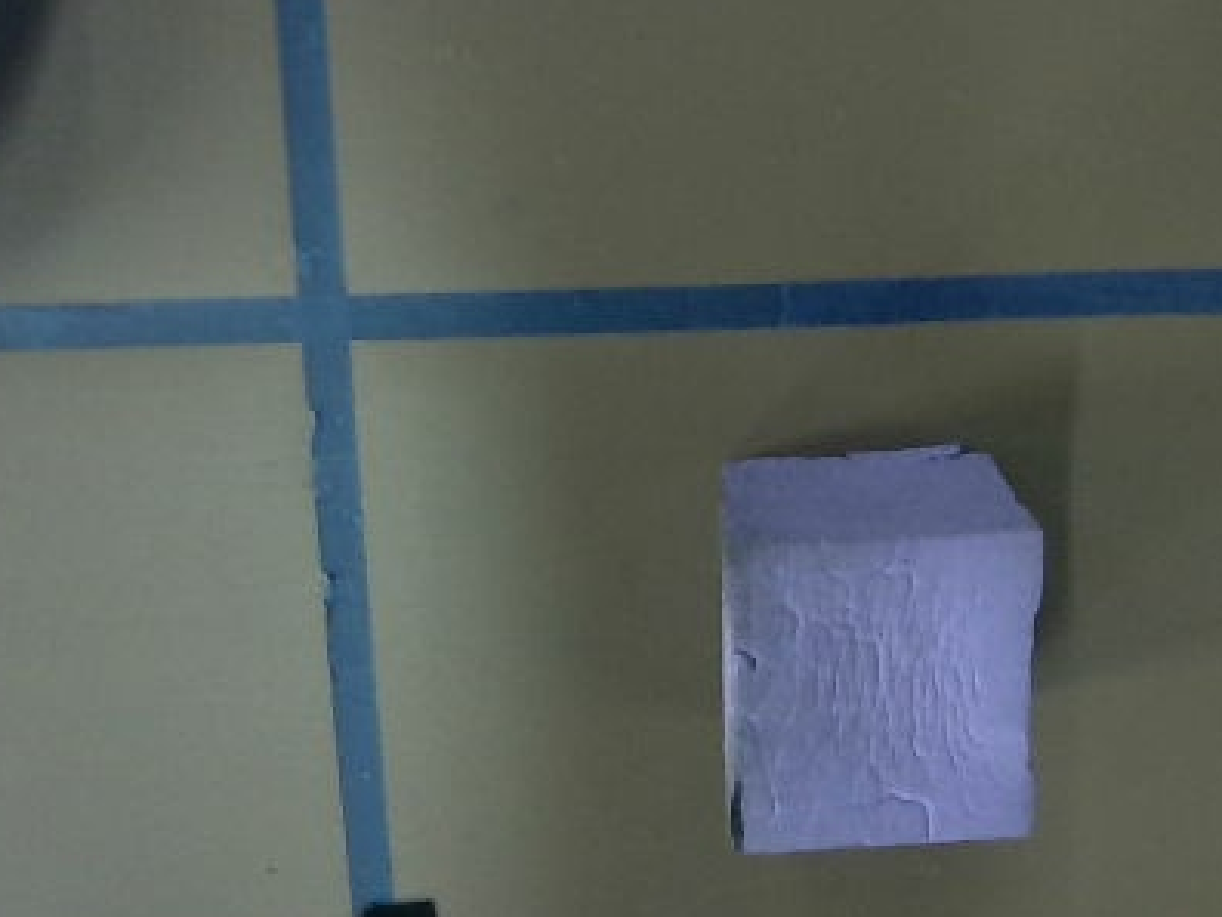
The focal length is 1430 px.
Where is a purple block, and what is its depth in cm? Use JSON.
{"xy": [881, 566], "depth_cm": 25.3}
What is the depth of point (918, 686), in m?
0.26
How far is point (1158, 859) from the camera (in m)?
0.33
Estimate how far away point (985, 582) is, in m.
0.25
